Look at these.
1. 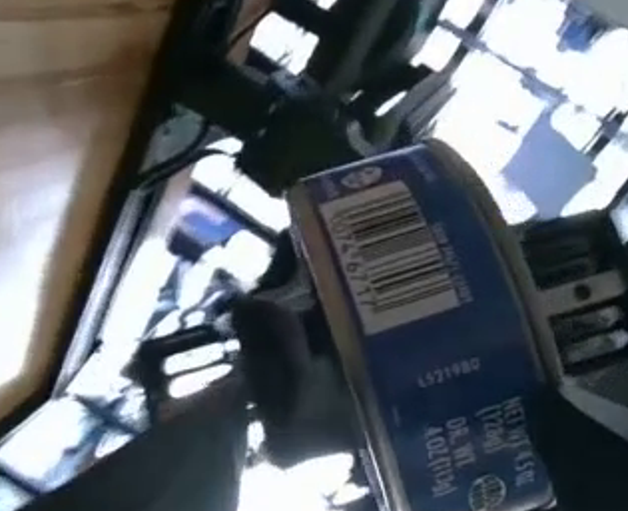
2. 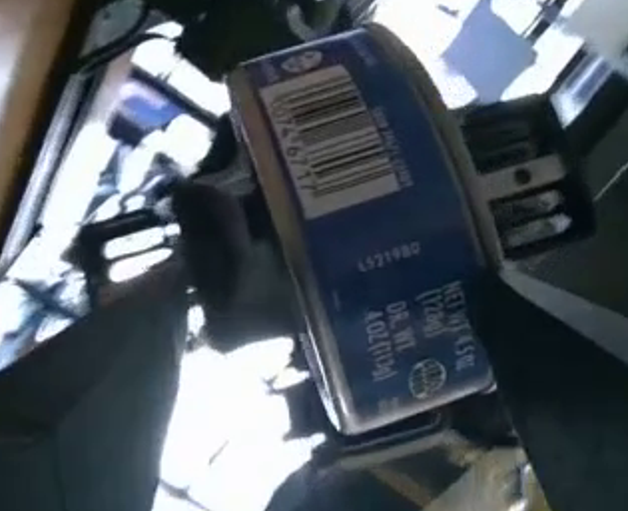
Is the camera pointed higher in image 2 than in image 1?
no
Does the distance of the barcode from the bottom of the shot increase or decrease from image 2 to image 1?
decrease
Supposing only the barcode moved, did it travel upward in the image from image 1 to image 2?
yes
